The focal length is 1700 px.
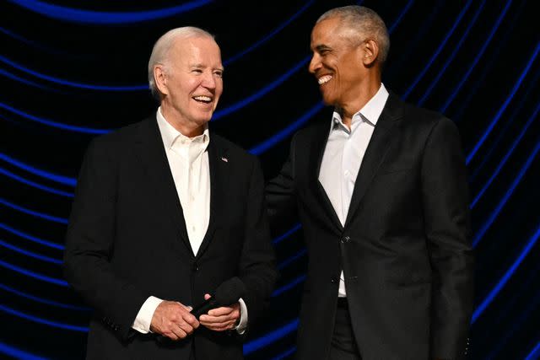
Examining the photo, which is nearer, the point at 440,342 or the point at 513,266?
the point at 440,342

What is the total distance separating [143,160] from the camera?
194 inches

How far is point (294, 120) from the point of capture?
7.50 meters

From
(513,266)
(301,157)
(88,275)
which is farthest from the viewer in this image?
(513,266)

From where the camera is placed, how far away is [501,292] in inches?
276

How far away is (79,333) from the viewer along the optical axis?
736 cm

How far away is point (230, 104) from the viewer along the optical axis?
7500mm

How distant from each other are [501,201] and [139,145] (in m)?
2.44

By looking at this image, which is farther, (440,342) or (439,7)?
(439,7)

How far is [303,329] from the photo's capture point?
5160 mm

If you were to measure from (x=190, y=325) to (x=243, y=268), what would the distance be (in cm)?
59

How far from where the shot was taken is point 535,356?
22.5 ft

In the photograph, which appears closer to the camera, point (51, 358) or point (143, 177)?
point (143, 177)

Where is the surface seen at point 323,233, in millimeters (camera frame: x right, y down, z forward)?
(161, 162, 5117)

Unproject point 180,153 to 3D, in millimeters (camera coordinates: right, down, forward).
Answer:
(-265, -78, 5078)

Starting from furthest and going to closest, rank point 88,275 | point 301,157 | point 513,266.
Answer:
point 513,266 → point 301,157 → point 88,275

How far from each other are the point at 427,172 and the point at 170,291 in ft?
2.72

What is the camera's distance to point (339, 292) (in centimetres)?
505

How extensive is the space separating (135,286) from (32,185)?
2620mm

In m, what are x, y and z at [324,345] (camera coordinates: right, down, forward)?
(0.16, 0.48, 4.99)

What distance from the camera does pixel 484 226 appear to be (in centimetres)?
709

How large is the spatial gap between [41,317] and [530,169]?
7.09 ft

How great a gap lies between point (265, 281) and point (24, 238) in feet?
7.84
